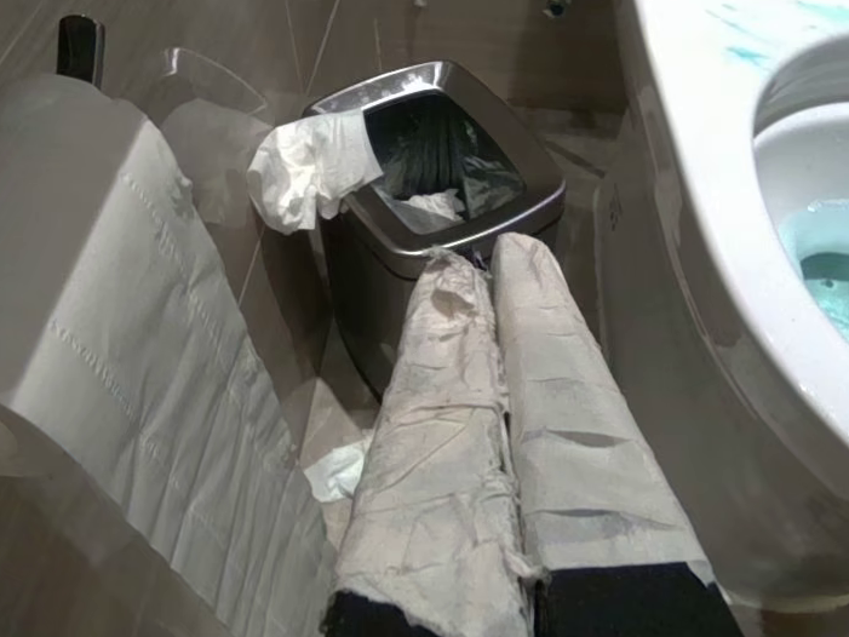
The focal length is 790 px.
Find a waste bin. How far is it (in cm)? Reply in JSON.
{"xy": [472, 185], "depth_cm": 78.2}
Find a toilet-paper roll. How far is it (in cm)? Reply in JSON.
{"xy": [47, 306], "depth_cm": 20.8}
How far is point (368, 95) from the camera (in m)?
0.750
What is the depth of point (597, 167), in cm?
114.2
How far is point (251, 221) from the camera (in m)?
0.655
